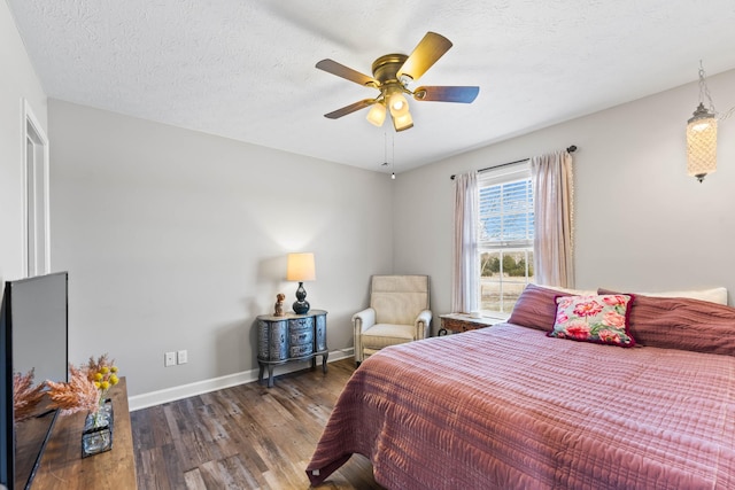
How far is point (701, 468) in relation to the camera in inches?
35.3

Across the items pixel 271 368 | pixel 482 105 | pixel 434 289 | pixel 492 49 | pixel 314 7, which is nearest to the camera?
pixel 314 7

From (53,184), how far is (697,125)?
453cm

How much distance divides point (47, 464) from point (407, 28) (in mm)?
2492

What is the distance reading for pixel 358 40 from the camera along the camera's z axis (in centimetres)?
185

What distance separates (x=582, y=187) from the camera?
2.89m

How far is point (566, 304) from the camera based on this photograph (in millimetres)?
2434

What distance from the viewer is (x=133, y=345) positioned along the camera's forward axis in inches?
110

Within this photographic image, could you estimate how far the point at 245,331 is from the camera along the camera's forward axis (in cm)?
342

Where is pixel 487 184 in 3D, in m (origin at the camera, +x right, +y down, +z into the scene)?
(1.35, -0.68, 3.68)

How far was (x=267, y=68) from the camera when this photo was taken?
212 centimetres

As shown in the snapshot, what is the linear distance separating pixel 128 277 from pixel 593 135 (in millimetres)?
4177

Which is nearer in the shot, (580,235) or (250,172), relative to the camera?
(580,235)

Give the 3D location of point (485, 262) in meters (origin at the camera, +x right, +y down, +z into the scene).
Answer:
(1.34, 0.20, 3.74)

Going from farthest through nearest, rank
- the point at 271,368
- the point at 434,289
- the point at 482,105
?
the point at 434,289 → the point at 271,368 → the point at 482,105

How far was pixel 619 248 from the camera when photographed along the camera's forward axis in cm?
268

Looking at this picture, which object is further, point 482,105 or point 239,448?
point 482,105

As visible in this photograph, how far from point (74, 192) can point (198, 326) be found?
1487 mm

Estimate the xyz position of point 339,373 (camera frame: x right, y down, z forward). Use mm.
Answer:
(-314, 1436, 3664)

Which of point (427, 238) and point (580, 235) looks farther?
point (427, 238)

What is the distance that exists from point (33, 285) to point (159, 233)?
6.27 ft

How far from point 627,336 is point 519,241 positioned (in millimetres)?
1458

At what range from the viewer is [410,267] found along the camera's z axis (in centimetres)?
452
